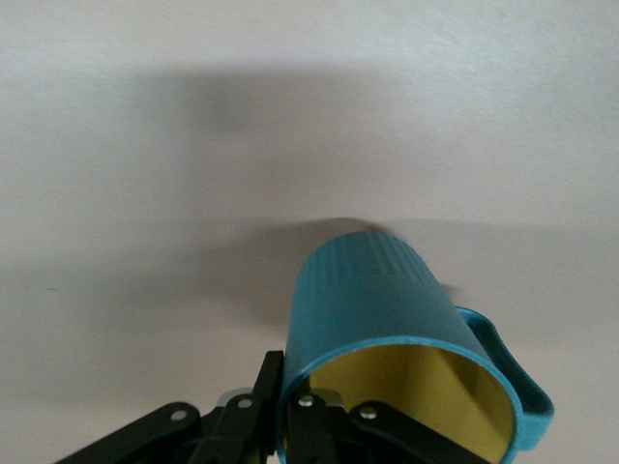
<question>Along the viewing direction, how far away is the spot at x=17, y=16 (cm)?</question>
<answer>About 20.0 cm from the camera.</answer>
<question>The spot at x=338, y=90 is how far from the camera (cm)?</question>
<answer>The camera is 20.0 cm from the spot at x=338, y=90.</answer>
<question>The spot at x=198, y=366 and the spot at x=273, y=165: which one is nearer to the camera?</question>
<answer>The spot at x=273, y=165 is closer.</answer>
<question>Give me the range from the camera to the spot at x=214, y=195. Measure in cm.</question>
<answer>22.9 cm from the camera.</answer>
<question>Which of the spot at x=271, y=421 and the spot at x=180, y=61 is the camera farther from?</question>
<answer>I think the spot at x=180, y=61.</answer>
